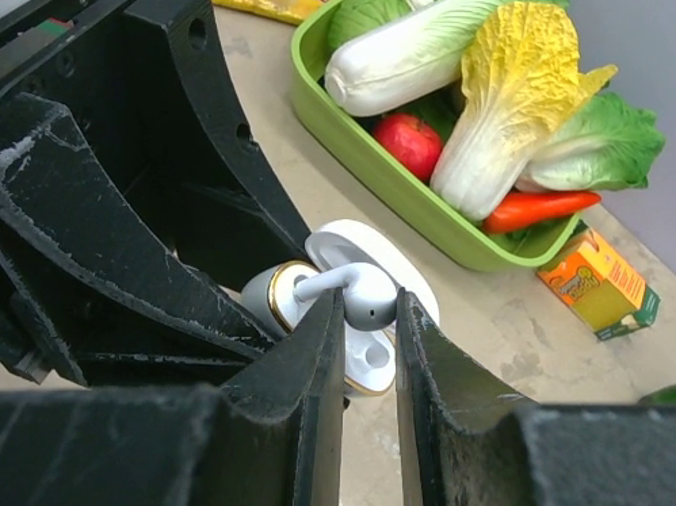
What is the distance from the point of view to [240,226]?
0.536ft

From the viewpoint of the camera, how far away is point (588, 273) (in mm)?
568

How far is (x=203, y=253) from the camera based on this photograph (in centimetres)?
18.2

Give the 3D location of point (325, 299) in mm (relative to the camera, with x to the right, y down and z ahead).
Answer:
(-3, 11, 132)

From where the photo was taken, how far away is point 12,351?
0.155 m

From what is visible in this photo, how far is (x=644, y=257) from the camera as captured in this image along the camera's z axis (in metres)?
0.712

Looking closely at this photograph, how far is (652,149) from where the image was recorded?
1.815 feet

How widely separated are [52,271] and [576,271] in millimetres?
558

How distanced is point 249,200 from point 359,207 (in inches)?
16.16

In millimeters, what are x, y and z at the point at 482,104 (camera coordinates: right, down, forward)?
(134, -137, 478)

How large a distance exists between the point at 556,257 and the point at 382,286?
0.509 m

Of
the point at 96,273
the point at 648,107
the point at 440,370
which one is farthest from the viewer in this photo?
the point at 648,107

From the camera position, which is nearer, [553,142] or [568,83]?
[568,83]

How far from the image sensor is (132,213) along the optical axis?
0.122 meters

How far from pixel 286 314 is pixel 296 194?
15.59 inches

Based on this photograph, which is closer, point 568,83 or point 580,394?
point 568,83

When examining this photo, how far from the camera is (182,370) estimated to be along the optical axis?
5.99 inches

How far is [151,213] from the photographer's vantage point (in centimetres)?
16.8

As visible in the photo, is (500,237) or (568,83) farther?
(500,237)

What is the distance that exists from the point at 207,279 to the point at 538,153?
1.494 ft

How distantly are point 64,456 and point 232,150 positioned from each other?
0.412 feet

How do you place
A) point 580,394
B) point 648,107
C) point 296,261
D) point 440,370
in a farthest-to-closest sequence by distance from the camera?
point 648,107, point 580,394, point 296,261, point 440,370

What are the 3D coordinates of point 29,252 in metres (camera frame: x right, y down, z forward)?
(-0.065, 0.000, 0.117)
